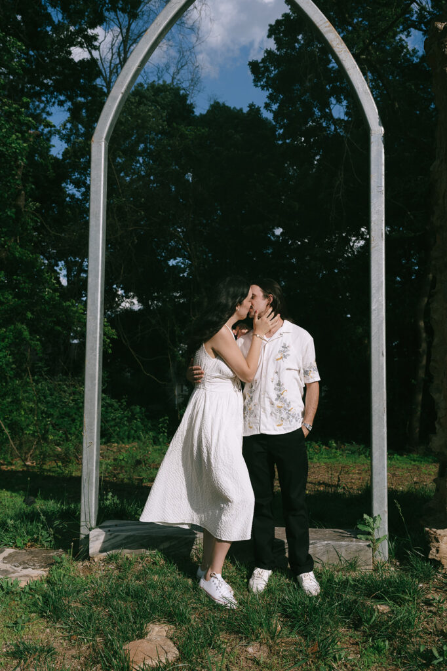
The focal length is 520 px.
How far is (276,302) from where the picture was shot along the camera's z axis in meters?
3.26

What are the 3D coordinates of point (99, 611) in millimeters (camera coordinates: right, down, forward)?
(-654, 1454, 2734)

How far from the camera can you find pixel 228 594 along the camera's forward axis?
2846mm

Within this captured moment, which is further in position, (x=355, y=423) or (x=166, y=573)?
(x=355, y=423)

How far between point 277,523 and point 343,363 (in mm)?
8817

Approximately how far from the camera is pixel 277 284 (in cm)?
334

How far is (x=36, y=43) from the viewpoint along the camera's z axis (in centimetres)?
1126

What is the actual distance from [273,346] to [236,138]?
13120 mm

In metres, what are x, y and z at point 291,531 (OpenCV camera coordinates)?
(0.40, 1.15, 3.05)

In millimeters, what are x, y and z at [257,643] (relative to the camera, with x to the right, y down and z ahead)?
(164, 1467, 2477)

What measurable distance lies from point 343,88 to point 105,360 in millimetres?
9748

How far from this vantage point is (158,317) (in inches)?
553

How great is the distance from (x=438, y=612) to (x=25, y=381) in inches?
312

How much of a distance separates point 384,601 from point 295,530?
1.92 feet

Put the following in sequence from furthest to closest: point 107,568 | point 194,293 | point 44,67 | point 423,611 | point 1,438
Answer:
point 194,293, point 44,67, point 1,438, point 107,568, point 423,611

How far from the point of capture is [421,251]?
1246 cm

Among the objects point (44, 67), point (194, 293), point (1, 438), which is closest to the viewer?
point (1, 438)

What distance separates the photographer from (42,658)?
2.38m

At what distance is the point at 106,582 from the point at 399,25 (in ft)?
39.9

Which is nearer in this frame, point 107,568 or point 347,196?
point 107,568

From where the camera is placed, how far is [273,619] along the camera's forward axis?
8.61 ft

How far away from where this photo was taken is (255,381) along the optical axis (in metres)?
3.20
